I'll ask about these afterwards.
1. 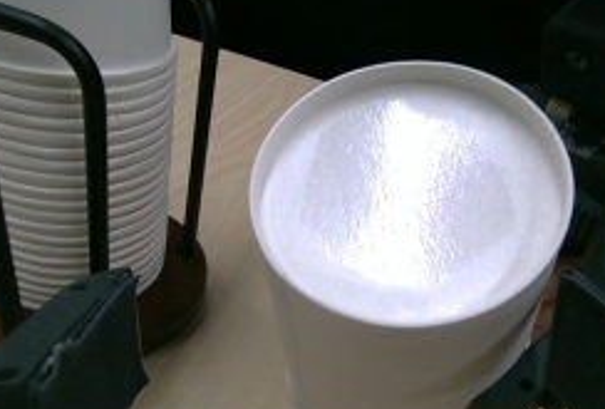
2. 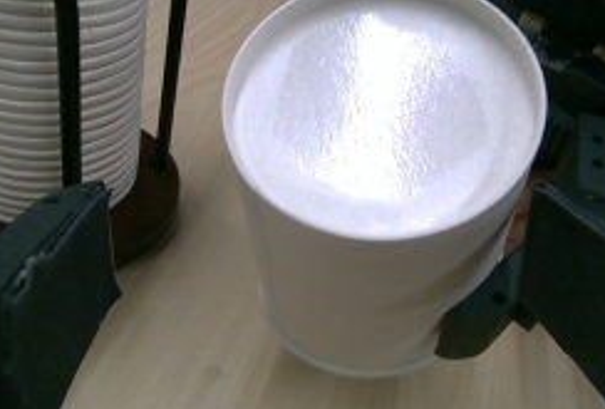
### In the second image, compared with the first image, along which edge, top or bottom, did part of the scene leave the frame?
Top.

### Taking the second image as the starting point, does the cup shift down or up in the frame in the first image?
Down.

